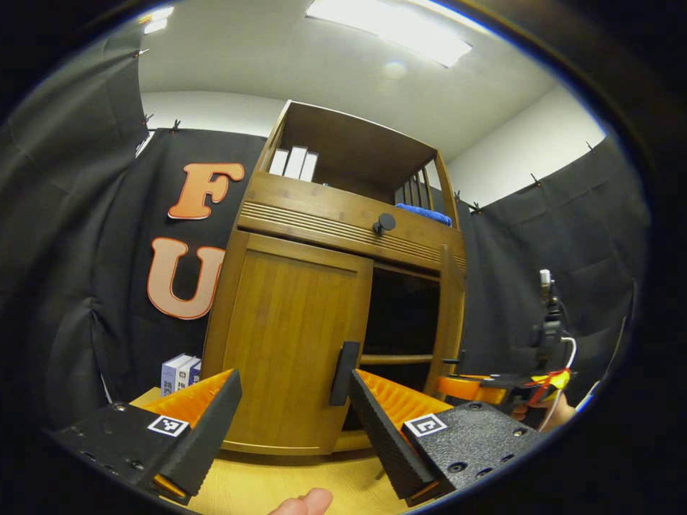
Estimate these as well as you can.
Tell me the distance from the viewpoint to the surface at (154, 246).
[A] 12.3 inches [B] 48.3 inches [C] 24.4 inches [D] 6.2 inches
C
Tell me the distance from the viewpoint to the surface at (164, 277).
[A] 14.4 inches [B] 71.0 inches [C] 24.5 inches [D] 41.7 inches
C
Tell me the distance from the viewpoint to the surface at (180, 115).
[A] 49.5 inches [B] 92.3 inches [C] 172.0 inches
A
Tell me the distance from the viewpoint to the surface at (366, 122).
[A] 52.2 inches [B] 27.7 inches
B
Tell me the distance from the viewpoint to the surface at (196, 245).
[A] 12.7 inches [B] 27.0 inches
B
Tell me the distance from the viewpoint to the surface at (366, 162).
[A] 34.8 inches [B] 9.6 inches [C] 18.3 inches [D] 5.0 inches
A
